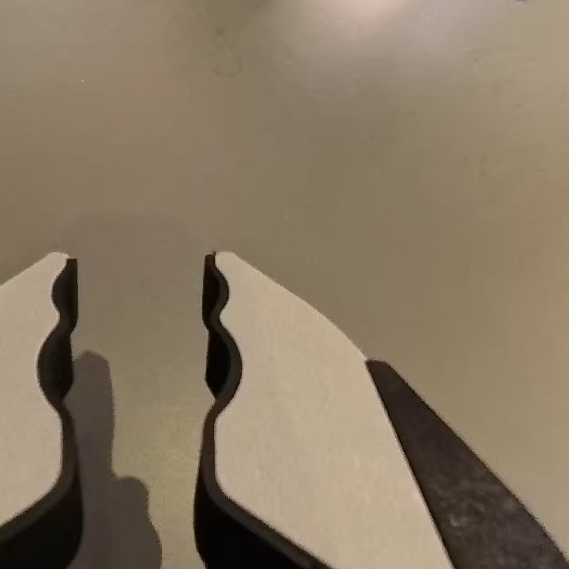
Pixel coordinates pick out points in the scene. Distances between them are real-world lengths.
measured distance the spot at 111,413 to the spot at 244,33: 20 centimeters
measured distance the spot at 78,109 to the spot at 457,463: 19 centimeters
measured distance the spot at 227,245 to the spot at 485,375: 11 centimeters
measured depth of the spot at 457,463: 8 centimeters
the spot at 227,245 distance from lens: 21 centimeters
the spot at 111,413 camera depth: 16 centimeters
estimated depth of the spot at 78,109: 21 centimeters
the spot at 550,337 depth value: 27 centimeters
